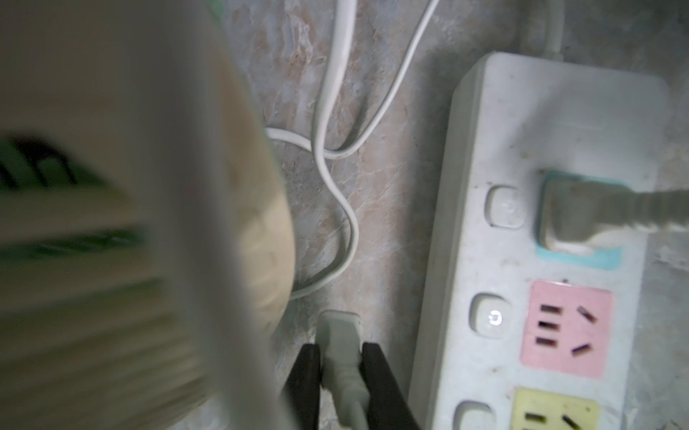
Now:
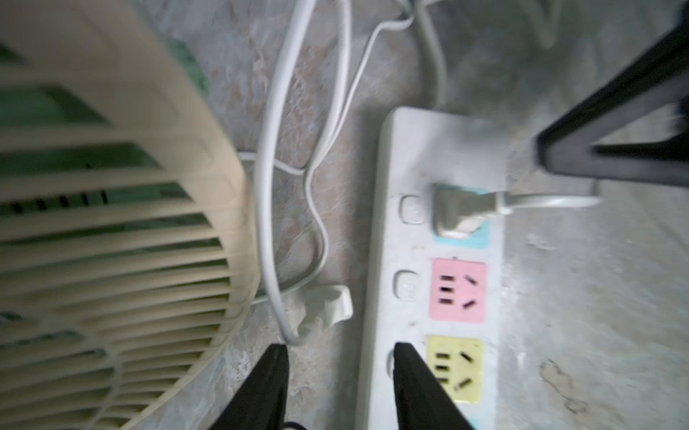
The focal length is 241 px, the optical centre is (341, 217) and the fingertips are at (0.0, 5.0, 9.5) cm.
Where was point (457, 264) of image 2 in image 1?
[568, 290]
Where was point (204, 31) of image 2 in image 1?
out of view
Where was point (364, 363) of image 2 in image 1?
[418, 410]
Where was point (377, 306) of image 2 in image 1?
[444, 340]
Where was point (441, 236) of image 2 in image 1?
[547, 248]
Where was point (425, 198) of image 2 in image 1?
[526, 191]
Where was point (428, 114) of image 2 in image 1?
[541, 63]
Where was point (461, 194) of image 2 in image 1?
[593, 188]
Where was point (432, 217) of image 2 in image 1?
[535, 220]
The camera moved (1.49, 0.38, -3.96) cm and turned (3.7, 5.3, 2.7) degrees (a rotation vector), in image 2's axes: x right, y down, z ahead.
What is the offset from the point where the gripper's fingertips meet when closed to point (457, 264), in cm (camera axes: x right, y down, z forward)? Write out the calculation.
In image 1: (568, 290)
Lens distortion: small
Without the rotation = (568, 290) rotated by (-3.7, -5.3, -2.7) degrees = (536, 291)
Disparity in x = 536 − 457 = 79 px
Pixels from centre = 536 − 341 = 195 px
Depth = (focal length × move right − pixels from centre × move ahead) ÷ disparity = (241 × 1.49 − 195 × (-3.96)) ÷ 79 = (359.09 − (-772.2)) ÷ 79 = 1131.29 ÷ 79 = 14.3 cm
Right of the camera ≈ 6.9 cm
Down from the camera ≈ 2.6 cm
From the fingertips = (right, down, depth) − fingertips = (6.9, 2.6, 14.3) − (0.0, 5.0, 9.5) = (6.9, -2.4, 4.8) cm
Between the fingers? no
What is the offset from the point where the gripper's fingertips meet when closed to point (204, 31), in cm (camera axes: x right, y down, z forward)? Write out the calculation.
In image 1: out of view, so can't triangulate
Depth ≈ 16.9 cm
Right of the camera ≈ -9.6 cm
Down from the camera ≈ -12.2 cm
From the fingertips = (right, down, depth) − fingertips = (-9.6, -12.2, 16.9) − (0.0, 5.0, 9.5) = (-9.6, -17.2, 7.4) cm
Between the fingers? no
